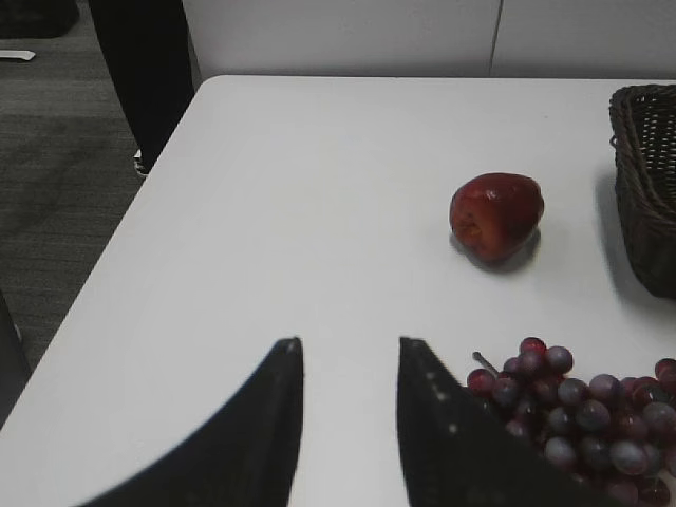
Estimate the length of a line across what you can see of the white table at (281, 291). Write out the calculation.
True span: about 46.4 cm
Endpoints: (80, 291), (645, 291)
Apparent span = 645 - 80 = 565 px
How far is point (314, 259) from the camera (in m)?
0.455
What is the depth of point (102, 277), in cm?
46.1
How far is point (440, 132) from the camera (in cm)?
56.4
